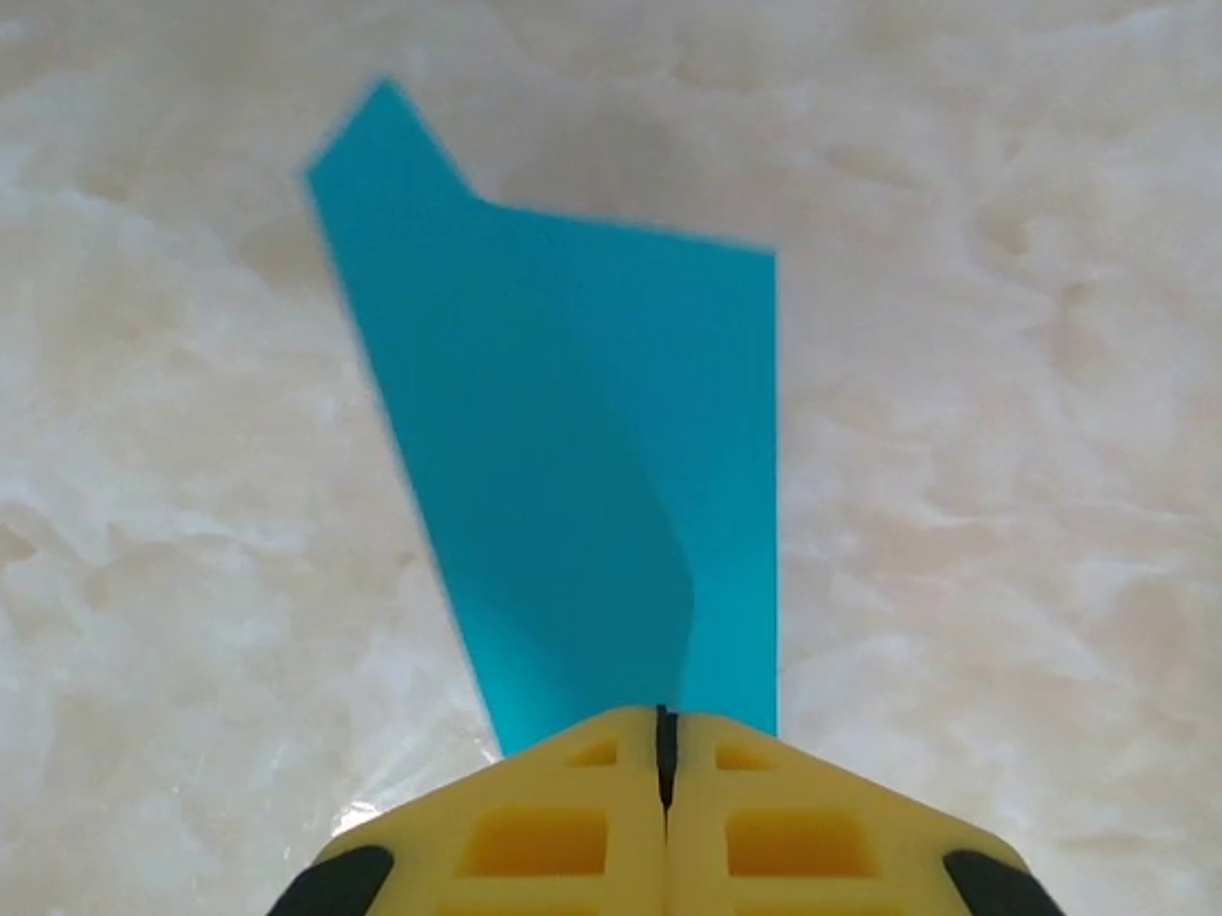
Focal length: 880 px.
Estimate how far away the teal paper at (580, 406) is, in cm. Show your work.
Actual size ≈ 8.6 cm
Edge pixels: (406, 466), (775, 339)
Size in pixels = √((775 - 406)² + (466 - 339)²) = 390 px
Distance = focal length · actual size / size in pixels = 880 · 8.6 / 390 = 19.4 cm
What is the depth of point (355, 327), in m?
0.189
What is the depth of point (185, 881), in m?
0.193
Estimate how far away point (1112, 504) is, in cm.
20.0
